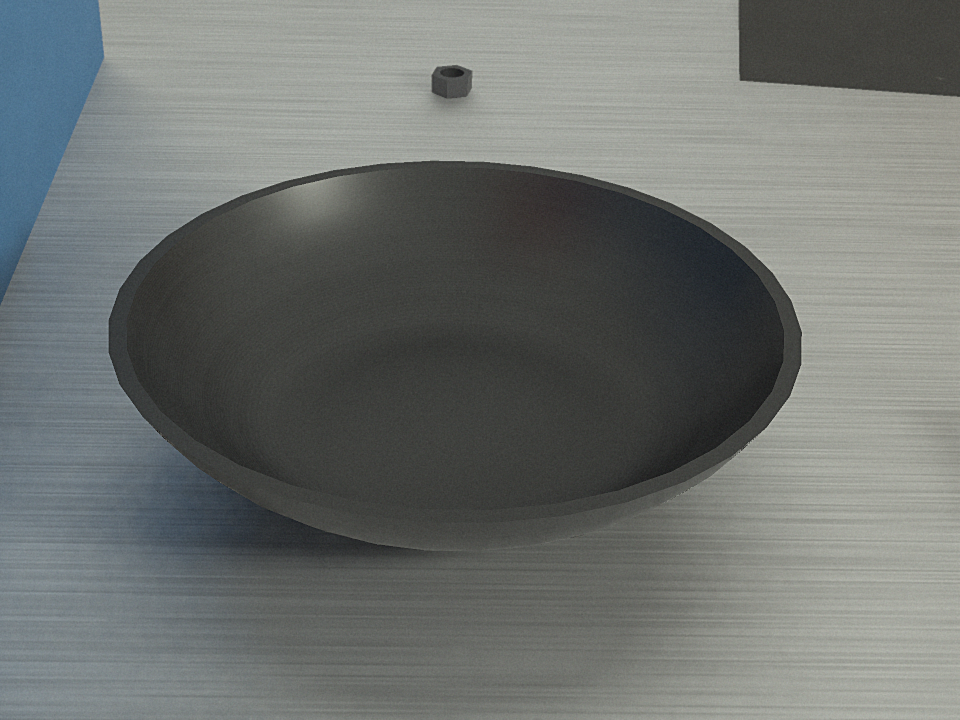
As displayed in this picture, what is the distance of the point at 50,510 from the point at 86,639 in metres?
0.034

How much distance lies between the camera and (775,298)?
0.290 meters

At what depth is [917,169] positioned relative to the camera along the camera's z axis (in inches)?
15.61

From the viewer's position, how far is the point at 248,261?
31.4 cm

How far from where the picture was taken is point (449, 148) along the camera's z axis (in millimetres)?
400

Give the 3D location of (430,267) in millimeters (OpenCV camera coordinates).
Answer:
(-10, -19, 328)

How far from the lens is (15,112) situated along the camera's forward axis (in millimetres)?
344

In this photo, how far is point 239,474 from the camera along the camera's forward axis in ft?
0.795

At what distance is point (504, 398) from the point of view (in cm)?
30.1

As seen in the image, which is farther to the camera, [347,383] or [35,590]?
[347,383]

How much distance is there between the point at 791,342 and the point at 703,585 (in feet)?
0.147

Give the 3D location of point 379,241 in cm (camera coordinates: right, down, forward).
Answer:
(-2.0, -2.4, 32.8)

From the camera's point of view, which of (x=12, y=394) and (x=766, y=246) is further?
(x=766, y=246)

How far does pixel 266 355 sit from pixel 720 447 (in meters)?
0.095

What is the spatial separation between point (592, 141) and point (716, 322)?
0.377ft

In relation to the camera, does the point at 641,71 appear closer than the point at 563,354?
No

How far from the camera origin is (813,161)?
0.399 meters
